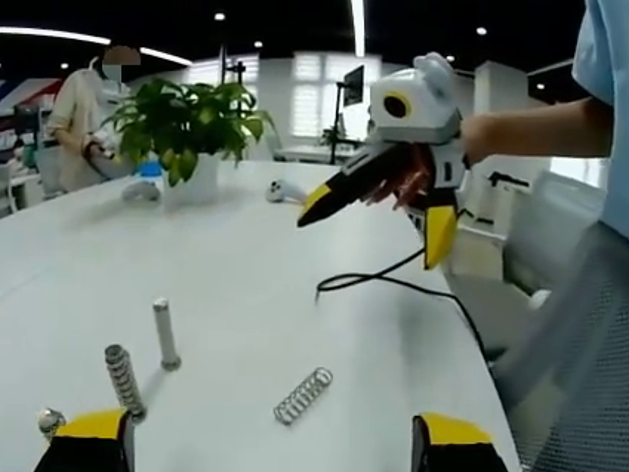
### What is the depth value of the loose spring located at (302, 395)? Tell me briefly.
About 18.9 cm from the camera.

### Depth of pixel (443, 320) from the viewer? Answer in a sentence.
It's 30.8 cm away.

### Pixel (426, 113) — depth? Answer in a sentence.
It's about 24.3 cm away.

### What's the range from the camera to pixel (243, 278)? Answer in a sentence.
I'd say 36.5 cm.

### How far are pixel (443, 320) and the loose spring located at (302, 395) from each other? Tell me briefly.
roughly 19.0 cm

### Depth of pixel (122, 364) from the viewer? Tell me briefly.
Maybe 14.1 cm.

### Where along the depth axis is pixel (165, 173), counting from the camera? Tell me briefly.
About 65.6 cm.

